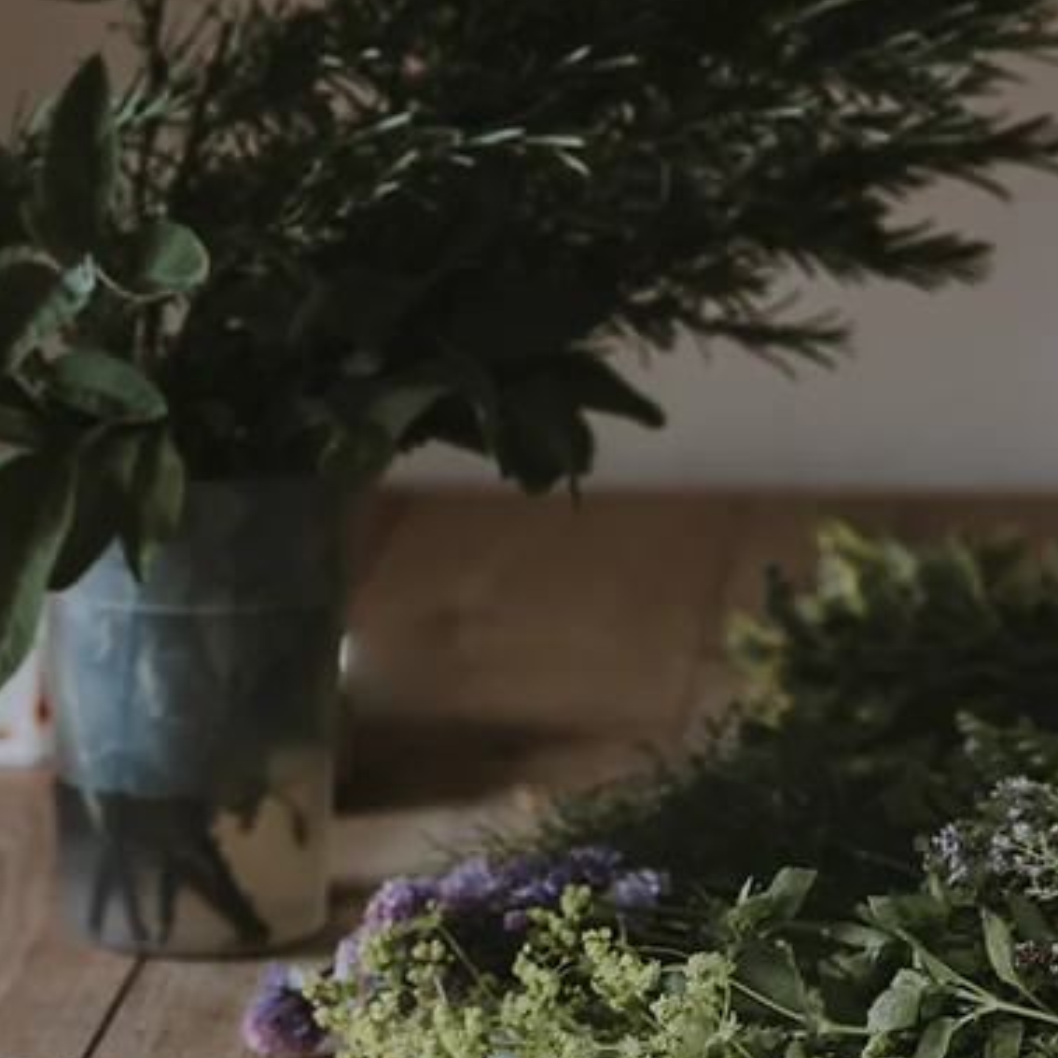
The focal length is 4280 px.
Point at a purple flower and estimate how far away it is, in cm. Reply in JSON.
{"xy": [281, 1017], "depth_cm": 128.7}
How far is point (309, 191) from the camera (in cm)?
134.0
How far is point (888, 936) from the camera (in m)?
1.186
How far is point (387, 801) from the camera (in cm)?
157.4
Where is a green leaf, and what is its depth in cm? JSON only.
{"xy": [9, 566], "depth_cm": 129.4}
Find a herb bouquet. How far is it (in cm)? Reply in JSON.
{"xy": [435, 188], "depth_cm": 137.8}
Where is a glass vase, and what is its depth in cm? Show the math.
Location: (202, 726)
Edge pixels: (163, 950), (247, 485)
Span in pixels = sqrt((247 - 163)^2 + (950 - 485)^2) = 473 px
Real span: about 15.2 cm
Depth = focal length * real span / span in pixels = 4280 * 15.2 / 473 = 137.5 cm
